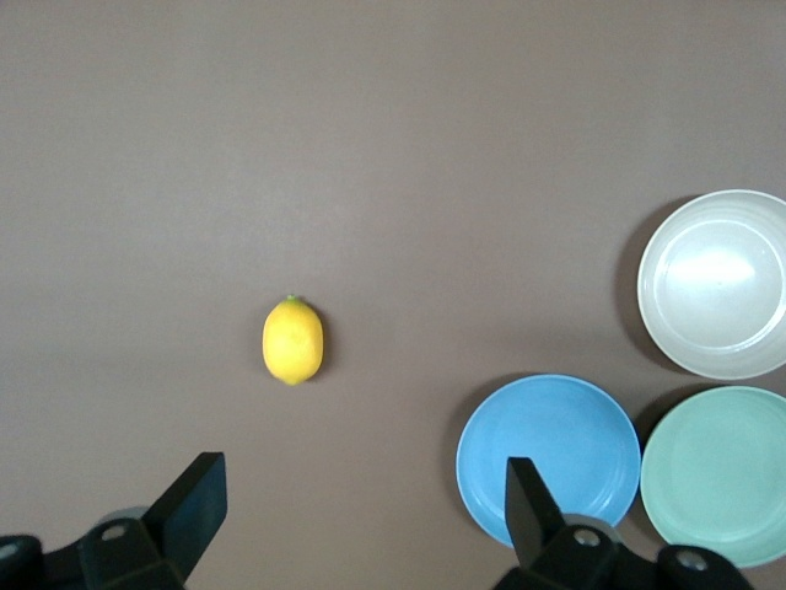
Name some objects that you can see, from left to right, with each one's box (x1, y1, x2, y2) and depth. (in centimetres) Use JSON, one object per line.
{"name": "yellow lemon", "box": [262, 295, 323, 386], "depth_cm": 47.7}
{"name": "blue plate", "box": [456, 375, 641, 547], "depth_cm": 52.3}
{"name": "white plate", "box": [637, 189, 786, 380], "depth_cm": 50.8}
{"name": "mint green plate", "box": [641, 386, 786, 567], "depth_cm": 52.0}

